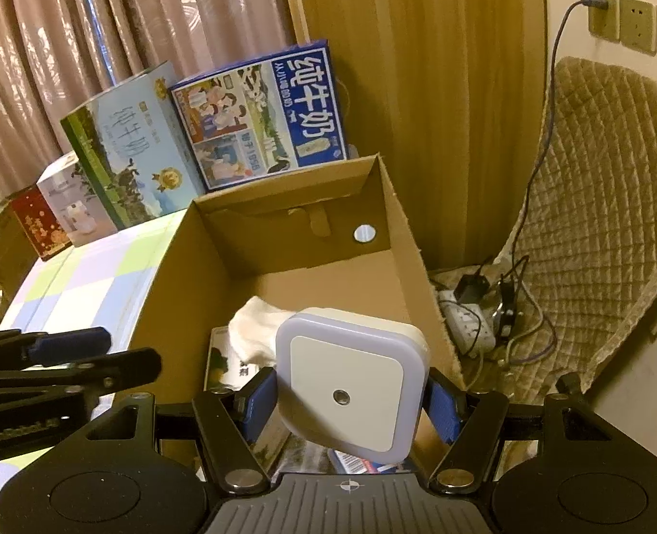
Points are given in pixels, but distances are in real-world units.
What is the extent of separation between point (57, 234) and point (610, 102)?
110.6 cm

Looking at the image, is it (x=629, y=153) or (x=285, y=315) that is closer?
(x=285, y=315)

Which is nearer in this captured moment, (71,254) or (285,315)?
(285,315)

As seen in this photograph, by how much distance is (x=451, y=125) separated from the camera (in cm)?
70.2

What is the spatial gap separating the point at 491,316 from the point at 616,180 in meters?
0.367

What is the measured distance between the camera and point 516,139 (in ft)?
2.389

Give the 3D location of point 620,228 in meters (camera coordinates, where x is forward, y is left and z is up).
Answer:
(0.438, -0.464, 0.071)

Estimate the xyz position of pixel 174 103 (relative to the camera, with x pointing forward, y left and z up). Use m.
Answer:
(0.549, 0.272, 0.289)

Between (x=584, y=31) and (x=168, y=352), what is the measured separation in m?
0.817

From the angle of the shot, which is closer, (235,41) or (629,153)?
(629,153)

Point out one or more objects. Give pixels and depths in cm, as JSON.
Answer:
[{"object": "power strip", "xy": [466, 321], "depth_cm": 67.5}, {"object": "quilted chair", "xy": [615, 205], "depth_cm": 44.3}]

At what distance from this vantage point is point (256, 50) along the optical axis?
126.8cm

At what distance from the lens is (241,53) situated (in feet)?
4.176

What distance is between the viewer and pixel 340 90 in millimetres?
639

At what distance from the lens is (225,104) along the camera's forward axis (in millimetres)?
559

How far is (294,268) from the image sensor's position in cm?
44.9

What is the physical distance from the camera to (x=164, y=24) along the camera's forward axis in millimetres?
1123

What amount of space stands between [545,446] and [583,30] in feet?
2.485
